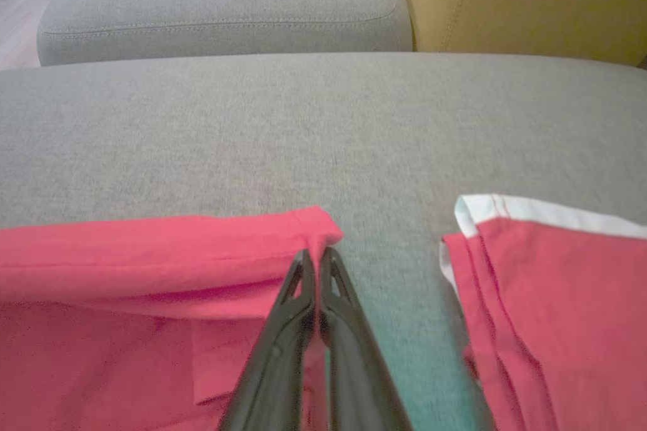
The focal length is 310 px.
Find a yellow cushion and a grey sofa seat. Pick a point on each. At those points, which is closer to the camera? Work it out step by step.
Yellow cushion: at (601, 20), depth ≈ 34.7 cm
Grey sofa seat: at (115, 19), depth ≈ 40.3 cm
Comparison: 34.7 < 40.3
Closer to the camera: yellow cushion
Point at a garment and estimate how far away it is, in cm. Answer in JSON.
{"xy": [87, 322], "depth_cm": 14.3}
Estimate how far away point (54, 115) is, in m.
0.24
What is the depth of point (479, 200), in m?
0.14
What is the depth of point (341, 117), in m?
0.22
